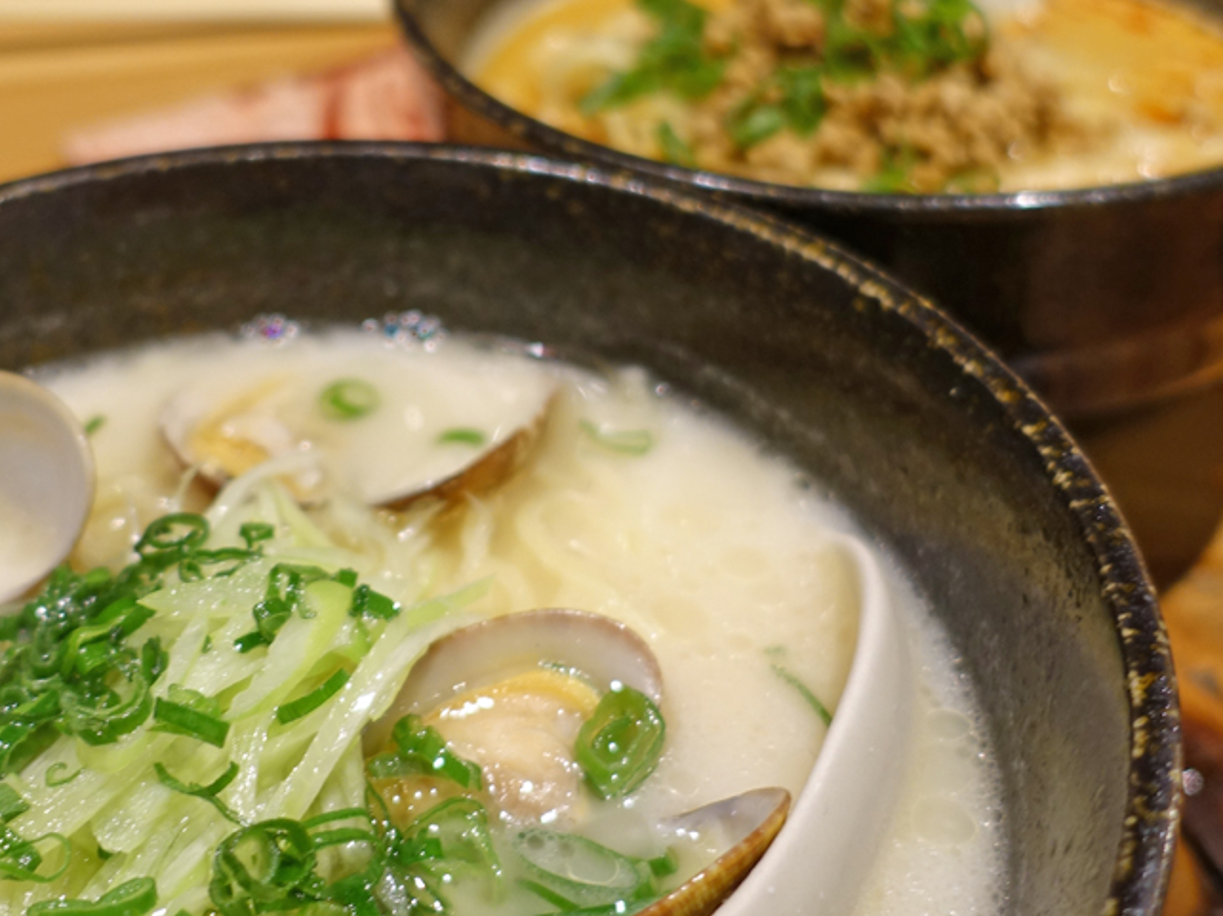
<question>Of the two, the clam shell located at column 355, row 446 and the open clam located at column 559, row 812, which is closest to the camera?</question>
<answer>The open clam.</answer>
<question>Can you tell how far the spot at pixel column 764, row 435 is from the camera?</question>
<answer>28.3 centimeters.</answer>
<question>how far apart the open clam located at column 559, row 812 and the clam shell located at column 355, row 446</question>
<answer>7.1 centimeters.</answer>
